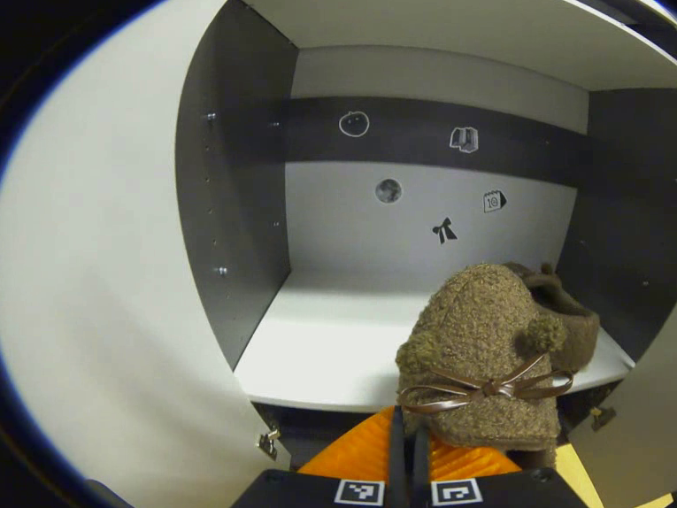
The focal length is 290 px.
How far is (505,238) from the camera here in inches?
16.53

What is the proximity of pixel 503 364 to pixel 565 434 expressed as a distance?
414 mm

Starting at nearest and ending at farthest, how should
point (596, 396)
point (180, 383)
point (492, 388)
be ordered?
1. point (492, 388)
2. point (180, 383)
3. point (596, 396)

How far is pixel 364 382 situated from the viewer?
0.253m

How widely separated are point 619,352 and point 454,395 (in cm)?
33.7

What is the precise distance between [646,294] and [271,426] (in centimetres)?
51.0

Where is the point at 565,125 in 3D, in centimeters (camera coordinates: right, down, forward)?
(35.5, -26.4, 31.2)

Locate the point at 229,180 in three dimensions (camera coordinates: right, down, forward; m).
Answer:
(-0.110, -0.081, 0.256)

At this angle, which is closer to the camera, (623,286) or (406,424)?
(406,424)

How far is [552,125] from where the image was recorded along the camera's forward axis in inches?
12.54

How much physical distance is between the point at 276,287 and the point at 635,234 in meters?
0.531

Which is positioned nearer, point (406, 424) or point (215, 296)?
point (406, 424)

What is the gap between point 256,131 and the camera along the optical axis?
29.4 cm

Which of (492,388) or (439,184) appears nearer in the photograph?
(492,388)

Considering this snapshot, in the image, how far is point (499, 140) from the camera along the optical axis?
1.157 feet

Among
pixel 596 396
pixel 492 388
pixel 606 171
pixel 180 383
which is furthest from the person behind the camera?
pixel 606 171

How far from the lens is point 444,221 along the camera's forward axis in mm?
426

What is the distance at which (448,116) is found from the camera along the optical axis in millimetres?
353

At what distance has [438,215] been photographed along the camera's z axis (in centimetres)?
42.3

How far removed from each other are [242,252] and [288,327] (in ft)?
0.400

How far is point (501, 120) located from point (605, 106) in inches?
7.90

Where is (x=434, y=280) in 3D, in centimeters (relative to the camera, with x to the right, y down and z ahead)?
(16.2, 5.0, 45.4)

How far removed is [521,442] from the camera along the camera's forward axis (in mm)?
76
